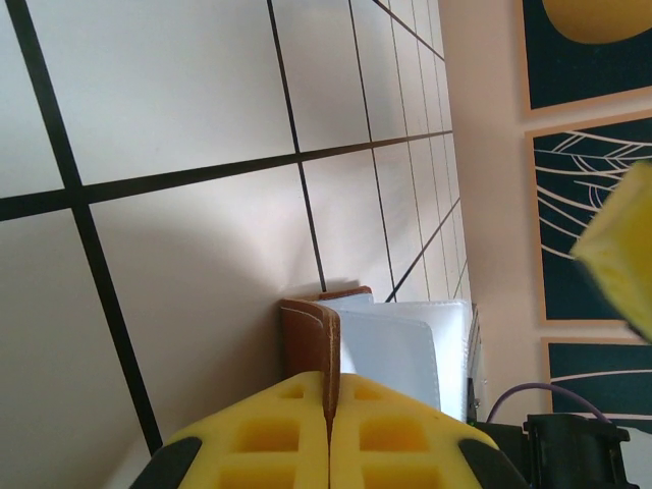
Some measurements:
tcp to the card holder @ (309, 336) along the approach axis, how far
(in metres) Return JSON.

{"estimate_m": 0.03}

